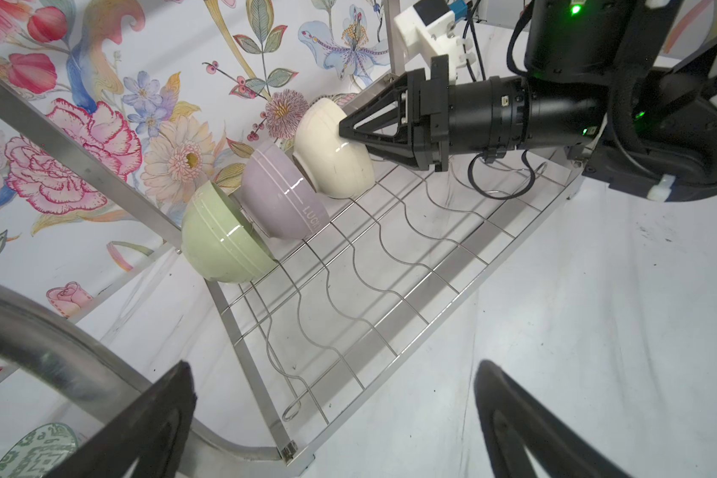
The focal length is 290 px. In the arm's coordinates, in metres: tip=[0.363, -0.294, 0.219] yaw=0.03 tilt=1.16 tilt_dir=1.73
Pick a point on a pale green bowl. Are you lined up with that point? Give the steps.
Pale green bowl: at (224, 248)
Spot straight below the gripper: (399, 429)
Offset right in the image ≈ -0.132 m
Offset up in the image ≈ 0.128 m
Image right, in the arm's axes = (cos(yaw), sin(yaw)) = (cos(0.03), sin(0.03)) = (1.000, 0.030)
Image up, in the arm's axes = (-sin(yaw), cos(yaw)) = (-0.030, 1.000)
Move = offset right × image right + offset up × image up = -0.132 × (1.000, 0.030) + 0.128 × (-0.030, 1.000) = (-0.136, 0.124) m
Target = tip + move = (0.363, -0.294) + (-0.136, 0.124) = (0.227, -0.170) m
Distance to move = √((-0.136)² + 0.124²) = 0.184 m
Lined up (within 0.02 m)? 0.184 ≥ 0.02, so no
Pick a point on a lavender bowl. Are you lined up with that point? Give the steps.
Lavender bowl: at (277, 196)
Spot straight below the gripper: (399, 429)
Offset right in the image ≈ -0.081 m
Offset up in the image ≈ 0.173 m
Image right, in the arm's axes = (cos(yaw), sin(yaw)) = (cos(0.03), sin(0.03)) = (1.000, 0.030)
Image up, in the arm's axes = (-sin(yaw), cos(yaw)) = (-0.030, 1.000)
Move = offset right × image right + offset up × image up = -0.081 × (1.000, 0.030) + 0.173 × (-0.030, 1.000) = (-0.086, 0.171) m
Target = tip + move = (0.363, -0.294) + (-0.086, 0.171) = (0.277, -0.123) m
Distance to move = √((-0.086)² + 0.171²) = 0.191 m
Lined up (within 0.02 m)? 0.191 ≥ 0.02, so no
